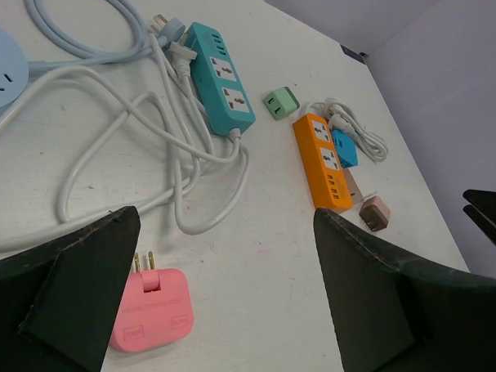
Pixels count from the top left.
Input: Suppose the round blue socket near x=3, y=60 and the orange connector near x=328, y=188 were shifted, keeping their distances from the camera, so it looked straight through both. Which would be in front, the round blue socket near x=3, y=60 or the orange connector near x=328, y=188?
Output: The round blue socket.
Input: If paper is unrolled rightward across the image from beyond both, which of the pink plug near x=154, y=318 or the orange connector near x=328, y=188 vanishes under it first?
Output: The pink plug.
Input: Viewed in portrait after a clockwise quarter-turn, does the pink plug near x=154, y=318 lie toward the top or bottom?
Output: Top.
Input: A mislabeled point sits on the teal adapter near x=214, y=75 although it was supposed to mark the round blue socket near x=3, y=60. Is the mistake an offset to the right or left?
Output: Right.
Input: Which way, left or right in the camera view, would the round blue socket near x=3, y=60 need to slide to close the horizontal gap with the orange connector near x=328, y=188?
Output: Right.
